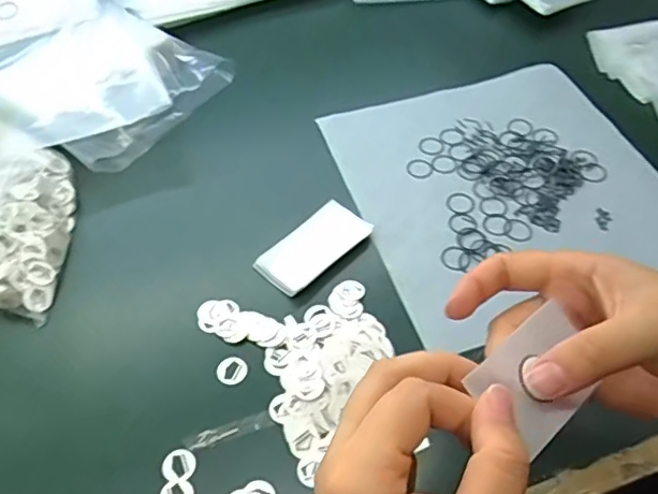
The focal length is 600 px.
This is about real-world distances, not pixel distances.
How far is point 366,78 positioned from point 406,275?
307 mm

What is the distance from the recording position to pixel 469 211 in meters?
0.458

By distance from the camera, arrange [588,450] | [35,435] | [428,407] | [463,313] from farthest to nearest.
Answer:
[35,435], [588,450], [463,313], [428,407]

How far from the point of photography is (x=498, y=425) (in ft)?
0.729

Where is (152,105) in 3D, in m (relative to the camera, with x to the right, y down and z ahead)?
(-0.139, -0.111, 0.469)

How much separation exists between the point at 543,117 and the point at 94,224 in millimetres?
381

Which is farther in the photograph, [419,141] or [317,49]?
[317,49]

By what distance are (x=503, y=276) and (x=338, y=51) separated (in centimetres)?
42.3

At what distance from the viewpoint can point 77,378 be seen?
0.422m

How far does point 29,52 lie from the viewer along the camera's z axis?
1.720ft

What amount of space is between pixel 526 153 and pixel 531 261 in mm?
224

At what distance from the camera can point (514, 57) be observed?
631mm

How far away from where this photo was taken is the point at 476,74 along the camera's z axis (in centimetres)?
65.5

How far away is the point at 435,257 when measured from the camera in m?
0.434

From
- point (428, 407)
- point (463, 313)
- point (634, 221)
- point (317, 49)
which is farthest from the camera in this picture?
point (317, 49)

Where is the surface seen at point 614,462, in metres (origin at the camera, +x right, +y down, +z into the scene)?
(0.161, 0.122, 0.342)

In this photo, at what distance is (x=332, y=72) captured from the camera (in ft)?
2.143

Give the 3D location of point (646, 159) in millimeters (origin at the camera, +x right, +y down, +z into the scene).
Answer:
(256, -70, 487)

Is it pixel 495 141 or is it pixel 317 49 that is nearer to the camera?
pixel 495 141

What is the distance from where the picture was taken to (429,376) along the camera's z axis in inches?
9.64

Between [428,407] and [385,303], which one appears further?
[385,303]

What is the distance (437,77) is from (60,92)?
15.31 inches

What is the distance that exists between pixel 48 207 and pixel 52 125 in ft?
0.229
